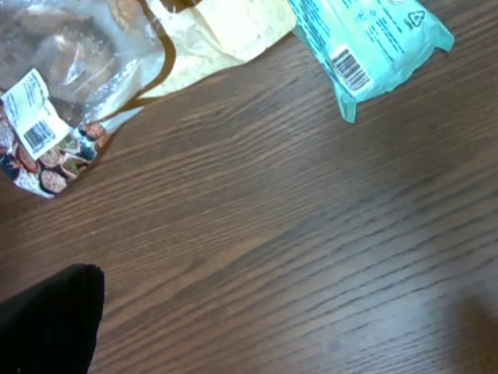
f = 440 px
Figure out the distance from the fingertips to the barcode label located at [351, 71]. Measured from the fingertips, the barcode label located at [351, 71] is 0.18m away.
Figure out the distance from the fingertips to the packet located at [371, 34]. Measured from the fingertips, the packet located at [371, 34] is 0.18m away.
